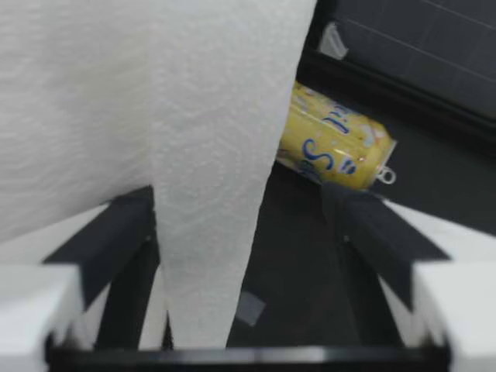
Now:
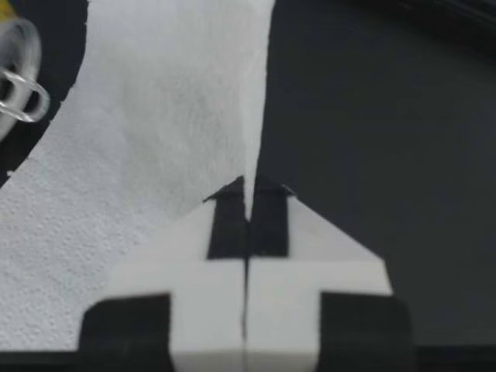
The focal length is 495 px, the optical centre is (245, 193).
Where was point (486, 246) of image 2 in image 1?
out of view
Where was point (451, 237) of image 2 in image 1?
out of view
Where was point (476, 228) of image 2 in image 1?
out of view
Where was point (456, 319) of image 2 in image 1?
out of view
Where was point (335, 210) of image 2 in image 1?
out of view
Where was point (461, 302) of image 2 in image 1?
out of view
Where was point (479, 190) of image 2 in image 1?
out of view
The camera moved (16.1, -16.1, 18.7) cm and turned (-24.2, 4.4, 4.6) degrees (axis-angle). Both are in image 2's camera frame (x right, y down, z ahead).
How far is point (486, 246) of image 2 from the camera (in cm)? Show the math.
Match in image 1: out of view, so can't triangulate
Depth by eye ~ 24.0 cm
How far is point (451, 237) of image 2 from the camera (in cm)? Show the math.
Match in image 1: out of view, so can't triangulate
Depth by eye ~ 23.9 cm
